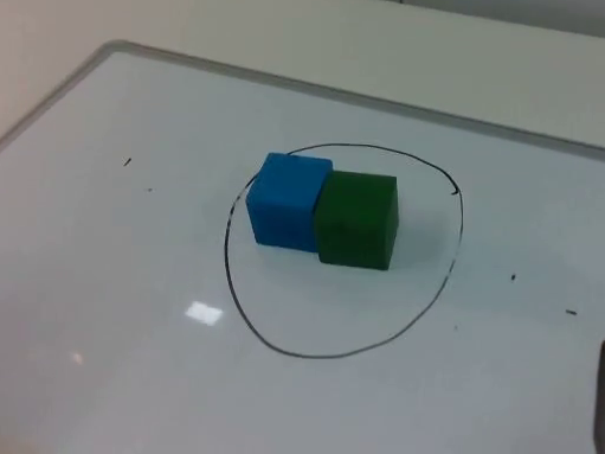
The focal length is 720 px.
Measuring x from the photo's centre, increasing to the left, is the whiteboard @ <129, 350>'s horizontal error positive or negative?
Answer: positive
To look directly at the whiteboard @ <129, 350>, should a person facing the camera head-on turn left or right?
Answer: right
